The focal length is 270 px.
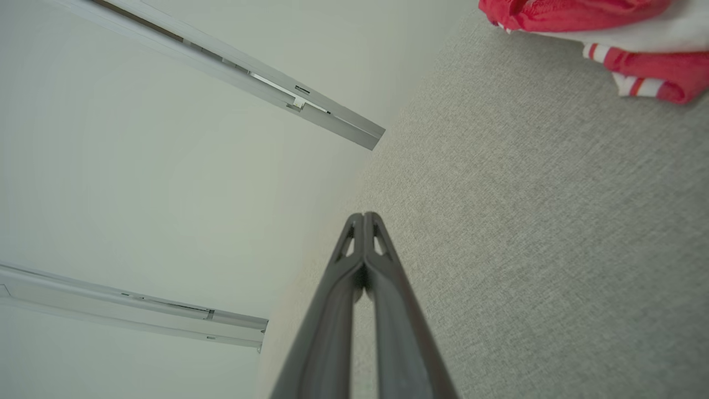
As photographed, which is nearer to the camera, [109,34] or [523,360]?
[523,360]

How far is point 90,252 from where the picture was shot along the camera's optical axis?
921 millimetres

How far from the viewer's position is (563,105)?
165 millimetres

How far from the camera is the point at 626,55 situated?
4.98 inches

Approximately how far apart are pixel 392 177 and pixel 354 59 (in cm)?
42.3

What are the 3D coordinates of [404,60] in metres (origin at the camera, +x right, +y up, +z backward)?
(0.114, 0.318, -0.630)

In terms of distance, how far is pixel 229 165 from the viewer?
768 mm

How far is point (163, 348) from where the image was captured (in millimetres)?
1029

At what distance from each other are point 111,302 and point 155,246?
0.442 meters

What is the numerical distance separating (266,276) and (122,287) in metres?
0.567

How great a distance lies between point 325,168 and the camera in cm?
80.1

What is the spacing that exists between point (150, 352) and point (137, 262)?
0.354 meters

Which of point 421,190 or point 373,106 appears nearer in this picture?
point 421,190

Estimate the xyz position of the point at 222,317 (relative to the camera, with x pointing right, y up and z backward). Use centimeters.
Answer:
(-58.5, -53.5, -120.3)

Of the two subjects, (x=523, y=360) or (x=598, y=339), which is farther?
(x=523, y=360)

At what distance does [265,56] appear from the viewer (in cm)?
60.6

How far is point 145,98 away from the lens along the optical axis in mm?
637
